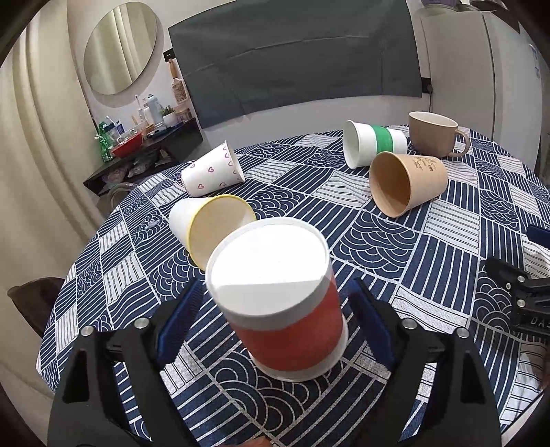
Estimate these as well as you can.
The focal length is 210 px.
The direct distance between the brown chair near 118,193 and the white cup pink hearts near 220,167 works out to 0.769 m.
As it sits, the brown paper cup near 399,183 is 0.065 m tall.
